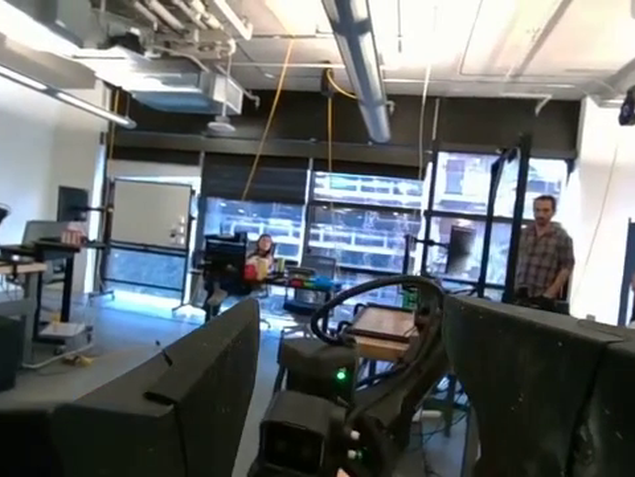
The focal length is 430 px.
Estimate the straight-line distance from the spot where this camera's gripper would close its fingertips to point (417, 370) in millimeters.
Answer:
416

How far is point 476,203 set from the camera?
395.7cm

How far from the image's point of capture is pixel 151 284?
468.1 centimetres

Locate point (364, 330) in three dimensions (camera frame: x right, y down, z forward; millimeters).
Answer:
(221, 436, 2029)

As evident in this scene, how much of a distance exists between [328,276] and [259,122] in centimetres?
179.0

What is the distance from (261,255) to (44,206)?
213.0cm

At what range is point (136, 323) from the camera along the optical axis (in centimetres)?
433.5

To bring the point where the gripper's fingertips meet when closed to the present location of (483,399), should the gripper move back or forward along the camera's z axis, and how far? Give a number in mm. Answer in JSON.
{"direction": "back", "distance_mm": 23}

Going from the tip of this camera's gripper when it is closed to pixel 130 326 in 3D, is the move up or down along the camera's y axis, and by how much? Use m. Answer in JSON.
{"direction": "down", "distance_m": 0.868}

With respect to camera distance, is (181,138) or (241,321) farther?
(181,138)

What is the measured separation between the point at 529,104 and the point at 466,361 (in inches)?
181.72

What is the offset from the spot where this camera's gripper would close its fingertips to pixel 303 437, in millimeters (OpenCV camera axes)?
(-18, 124, 197)

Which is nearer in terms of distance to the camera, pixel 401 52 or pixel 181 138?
pixel 401 52

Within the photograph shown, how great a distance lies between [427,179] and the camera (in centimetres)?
421.0

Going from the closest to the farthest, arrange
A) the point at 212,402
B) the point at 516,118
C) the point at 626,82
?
the point at 212,402, the point at 626,82, the point at 516,118

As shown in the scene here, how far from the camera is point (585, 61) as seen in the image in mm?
3434

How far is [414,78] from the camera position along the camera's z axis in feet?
13.26

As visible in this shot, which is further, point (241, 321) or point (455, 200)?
point (455, 200)

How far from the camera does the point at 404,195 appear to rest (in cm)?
424.0

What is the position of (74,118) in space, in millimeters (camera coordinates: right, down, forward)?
(-2478, -1222, 4298)

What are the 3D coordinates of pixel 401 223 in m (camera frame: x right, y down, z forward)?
(0.826, -0.149, 4.245)

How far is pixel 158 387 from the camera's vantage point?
0.201 ft

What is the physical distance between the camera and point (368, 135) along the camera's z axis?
14.075ft

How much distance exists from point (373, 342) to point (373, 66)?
1.49m

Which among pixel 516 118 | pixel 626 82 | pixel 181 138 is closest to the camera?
pixel 626 82

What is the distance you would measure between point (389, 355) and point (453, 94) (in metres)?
3.17

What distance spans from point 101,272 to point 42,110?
180.2cm
